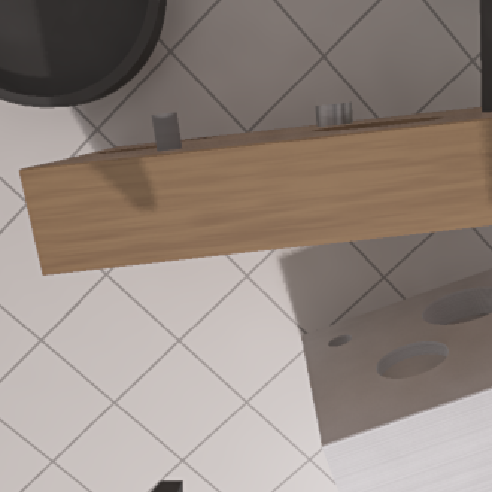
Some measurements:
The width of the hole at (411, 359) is 3.0 cm.
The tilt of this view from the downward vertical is 12 deg.
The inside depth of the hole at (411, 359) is 0.6 cm.
